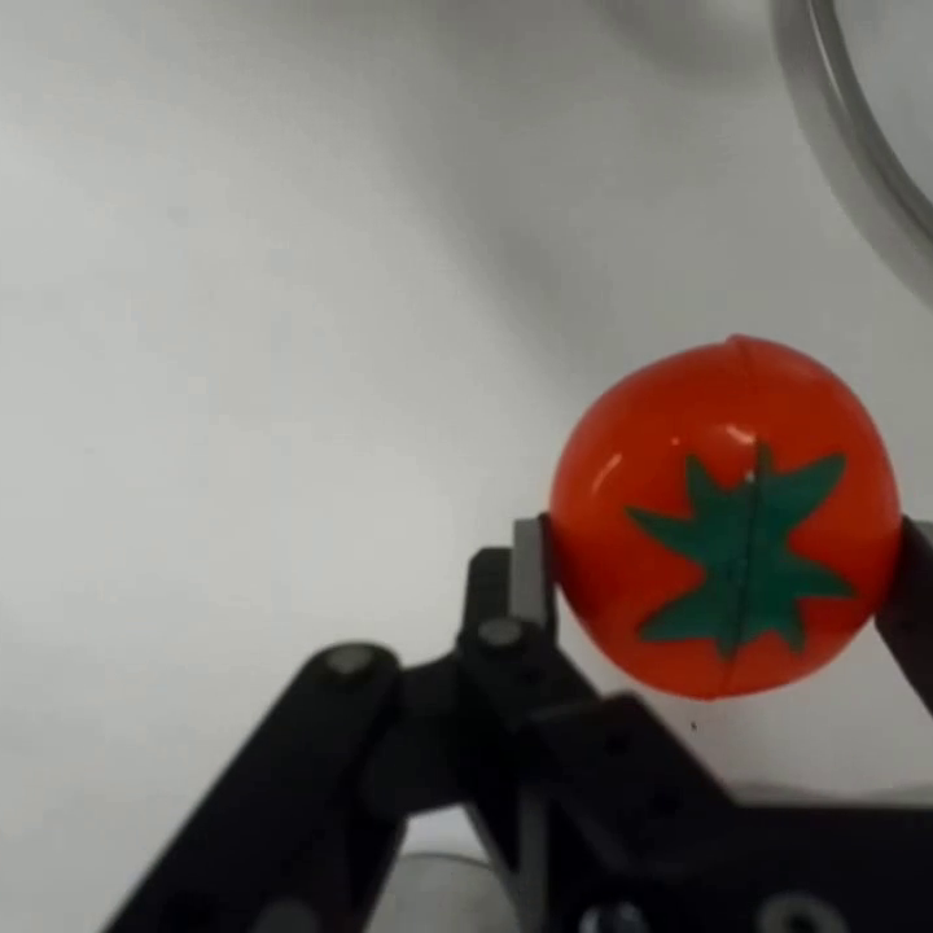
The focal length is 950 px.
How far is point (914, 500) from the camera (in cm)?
24.3
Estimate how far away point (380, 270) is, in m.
0.246
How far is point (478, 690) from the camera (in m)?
0.115
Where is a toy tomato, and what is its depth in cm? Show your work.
Pixel: (727, 516)
Edge pixels: (669, 358), (778, 685)
Apparent size = sqrt((778 - 669)^2 + (685 - 358)^2) = 345 px
Actual size ≈ 5.6 cm
Depth = focal length * actual size / apparent size = 950 * 5.6 / 345 = 15.4 cm
